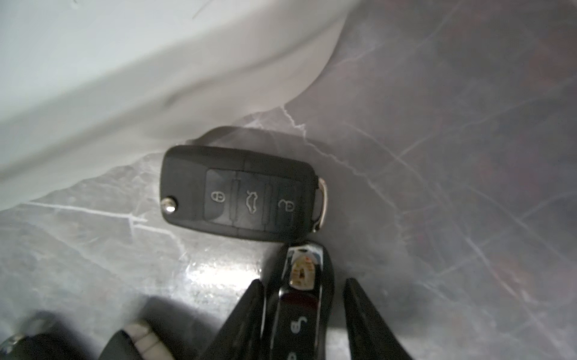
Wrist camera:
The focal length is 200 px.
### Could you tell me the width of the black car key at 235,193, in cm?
Best guess: 3.3cm.

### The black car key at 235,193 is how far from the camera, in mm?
The camera is 79mm from the black car key at 235,193.

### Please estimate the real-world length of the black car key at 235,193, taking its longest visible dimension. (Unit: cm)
Looks like 7.0cm.

